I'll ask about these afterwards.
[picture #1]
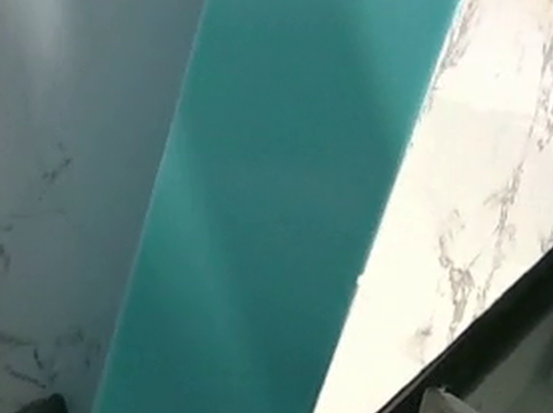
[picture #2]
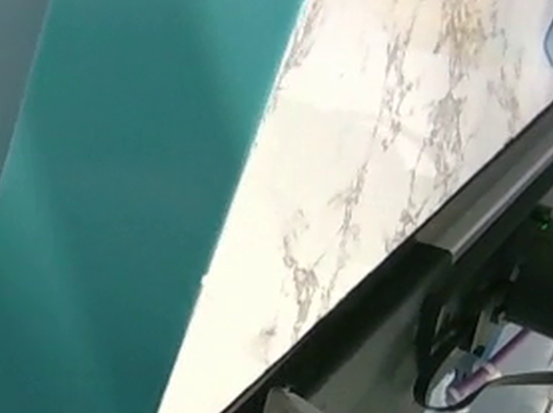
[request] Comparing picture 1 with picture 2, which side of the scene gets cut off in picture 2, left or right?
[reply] left
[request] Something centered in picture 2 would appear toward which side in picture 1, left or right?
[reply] right
